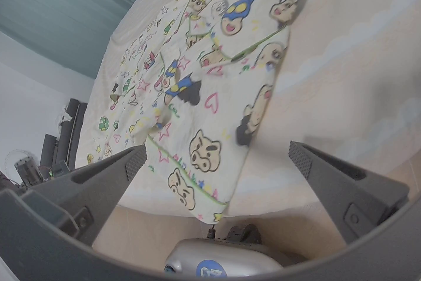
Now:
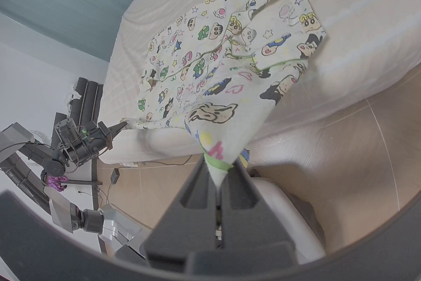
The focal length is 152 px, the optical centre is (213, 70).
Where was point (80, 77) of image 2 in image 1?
[71, 98]
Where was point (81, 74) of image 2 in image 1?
[73, 94]
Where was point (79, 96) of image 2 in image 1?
[70, 118]
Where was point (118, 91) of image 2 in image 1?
[92, 120]
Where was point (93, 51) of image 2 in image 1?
[85, 72]
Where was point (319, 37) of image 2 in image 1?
moved
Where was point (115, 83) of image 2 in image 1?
[92, 110]
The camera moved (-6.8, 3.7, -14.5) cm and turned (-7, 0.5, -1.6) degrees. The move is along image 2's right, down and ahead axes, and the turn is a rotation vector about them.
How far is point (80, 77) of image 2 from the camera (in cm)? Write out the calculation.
Same point in image 1: (71, 98)
Lens distortion: too large to triangulate
Depth by eye ~ 194.1 cm
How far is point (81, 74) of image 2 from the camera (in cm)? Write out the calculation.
Same point in image 1: (73, 94)
Lens distortion: too large to triangulate
Depth by eye ~ 198.7 cm
